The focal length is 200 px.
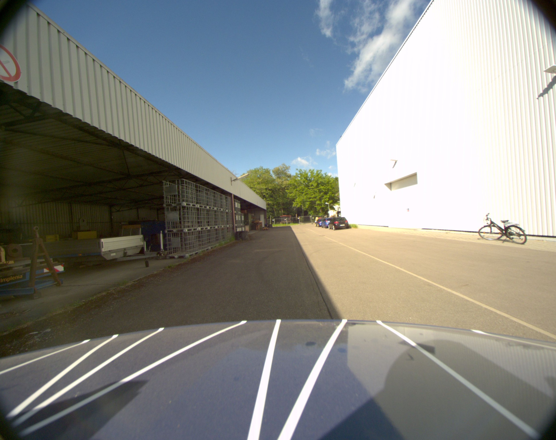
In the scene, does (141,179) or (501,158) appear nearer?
(501,158)

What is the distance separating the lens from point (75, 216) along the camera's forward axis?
57.0 feet

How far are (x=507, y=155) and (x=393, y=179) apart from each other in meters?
9.24

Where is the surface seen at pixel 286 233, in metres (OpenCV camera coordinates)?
(0.83, 1.29, 22.05)

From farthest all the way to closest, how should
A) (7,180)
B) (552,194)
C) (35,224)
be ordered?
1. (35,224)
2. (7,180)
3. (552,194)

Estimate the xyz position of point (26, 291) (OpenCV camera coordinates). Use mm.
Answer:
(-4713, 1286, 3636)

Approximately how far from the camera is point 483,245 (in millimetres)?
8168

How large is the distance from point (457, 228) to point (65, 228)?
29.0 meters

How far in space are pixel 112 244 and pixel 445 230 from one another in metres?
17.1

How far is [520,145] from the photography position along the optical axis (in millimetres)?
8118

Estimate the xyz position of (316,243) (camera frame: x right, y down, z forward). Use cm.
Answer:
(245, 141, 1270)

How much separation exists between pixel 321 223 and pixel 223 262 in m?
26.0

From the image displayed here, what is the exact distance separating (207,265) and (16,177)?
12.0m

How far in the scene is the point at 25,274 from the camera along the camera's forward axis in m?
4.34

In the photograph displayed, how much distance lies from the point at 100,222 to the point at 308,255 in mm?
22110

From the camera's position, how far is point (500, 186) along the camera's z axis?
29.5ft

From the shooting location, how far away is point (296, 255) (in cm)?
887

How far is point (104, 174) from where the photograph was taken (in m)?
11.9

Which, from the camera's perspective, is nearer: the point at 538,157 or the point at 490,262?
the point at 490,262

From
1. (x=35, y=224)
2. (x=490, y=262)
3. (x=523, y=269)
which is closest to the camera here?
(x=523, y=269)

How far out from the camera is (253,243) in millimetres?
14535

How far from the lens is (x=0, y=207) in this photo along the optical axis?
12828 millimetres

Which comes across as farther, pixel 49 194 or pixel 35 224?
pixel 35 224
